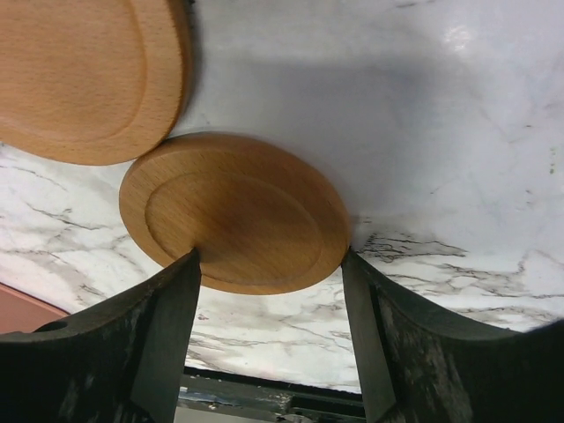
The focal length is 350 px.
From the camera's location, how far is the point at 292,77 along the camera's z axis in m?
0.092

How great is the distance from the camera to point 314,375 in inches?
10.75

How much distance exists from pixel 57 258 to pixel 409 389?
7.33 inches

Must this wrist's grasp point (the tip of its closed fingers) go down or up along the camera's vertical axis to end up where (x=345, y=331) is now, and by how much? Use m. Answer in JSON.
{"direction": "down", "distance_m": 0.051}

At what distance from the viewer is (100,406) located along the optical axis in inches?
2.78

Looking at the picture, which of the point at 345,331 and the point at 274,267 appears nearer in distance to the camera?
the point at 274,267

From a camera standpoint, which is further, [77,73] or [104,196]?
[104,196]

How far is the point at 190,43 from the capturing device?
0.088m

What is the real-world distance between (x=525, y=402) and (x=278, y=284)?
0.123 meters

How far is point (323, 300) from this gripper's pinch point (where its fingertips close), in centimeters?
4.9

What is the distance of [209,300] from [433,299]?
11.9cm

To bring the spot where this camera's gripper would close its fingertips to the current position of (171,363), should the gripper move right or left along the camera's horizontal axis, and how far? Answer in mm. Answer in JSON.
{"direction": "left", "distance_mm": 31}

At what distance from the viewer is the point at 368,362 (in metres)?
0.104

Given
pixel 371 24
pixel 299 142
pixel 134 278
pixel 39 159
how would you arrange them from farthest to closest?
pixel 134 278 → pixel 39 159 → pixel 299 142 → pixel 371 24

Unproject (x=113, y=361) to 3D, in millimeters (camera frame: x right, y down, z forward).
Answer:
(-37, 32, 75)

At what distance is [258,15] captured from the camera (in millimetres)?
81

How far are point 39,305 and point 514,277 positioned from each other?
0.275m

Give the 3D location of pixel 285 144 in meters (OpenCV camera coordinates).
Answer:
(0.000, -0.021, 0.109)

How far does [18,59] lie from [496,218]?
15.5cm

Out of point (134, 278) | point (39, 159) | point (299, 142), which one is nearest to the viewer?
point (299, 142)

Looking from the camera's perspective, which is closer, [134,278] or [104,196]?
[104,196]

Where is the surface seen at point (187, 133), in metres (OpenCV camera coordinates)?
(-0.031, -0.026, 0.111)

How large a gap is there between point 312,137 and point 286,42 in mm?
29

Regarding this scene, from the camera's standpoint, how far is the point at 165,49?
84mm

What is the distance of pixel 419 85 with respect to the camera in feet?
0.293

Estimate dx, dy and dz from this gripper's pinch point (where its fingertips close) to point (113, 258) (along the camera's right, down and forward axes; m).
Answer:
(-0.082, 0.004, 0.027)

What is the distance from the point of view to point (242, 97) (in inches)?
3.87
